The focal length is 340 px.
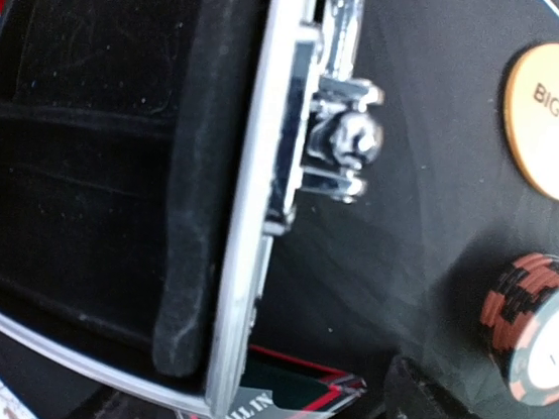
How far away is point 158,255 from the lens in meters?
0.081

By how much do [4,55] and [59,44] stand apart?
1.9 centimetres

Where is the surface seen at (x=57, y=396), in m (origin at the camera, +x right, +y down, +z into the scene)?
(-0.088, 0.075, 0.103)

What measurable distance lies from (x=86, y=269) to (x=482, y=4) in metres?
0.131

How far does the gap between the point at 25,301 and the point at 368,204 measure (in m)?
0.091

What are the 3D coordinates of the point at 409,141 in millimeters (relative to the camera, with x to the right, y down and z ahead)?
(34, -17, 84)

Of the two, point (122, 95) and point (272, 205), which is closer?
point (272, 205)

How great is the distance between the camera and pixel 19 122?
0.068 metres

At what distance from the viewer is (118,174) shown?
7.8 cm

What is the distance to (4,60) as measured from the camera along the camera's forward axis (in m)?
0.072

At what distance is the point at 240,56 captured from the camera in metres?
0.044

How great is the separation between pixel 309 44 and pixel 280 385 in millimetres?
89

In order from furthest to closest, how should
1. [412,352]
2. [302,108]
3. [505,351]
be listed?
1. [412,352]
2. [505,351]
3. [302,108]

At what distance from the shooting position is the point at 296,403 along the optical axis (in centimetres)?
9.3

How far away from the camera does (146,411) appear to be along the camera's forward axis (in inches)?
3.30

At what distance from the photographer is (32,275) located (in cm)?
7.0

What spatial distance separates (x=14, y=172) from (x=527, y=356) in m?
0.155

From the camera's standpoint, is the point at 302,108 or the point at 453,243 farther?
the point at 453,243

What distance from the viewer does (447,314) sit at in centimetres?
9.0

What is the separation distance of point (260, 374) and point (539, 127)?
0.356ft

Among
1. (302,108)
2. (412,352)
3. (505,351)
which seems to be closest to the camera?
(302,108)

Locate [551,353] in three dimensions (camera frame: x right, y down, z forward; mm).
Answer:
(73, 39, 67)
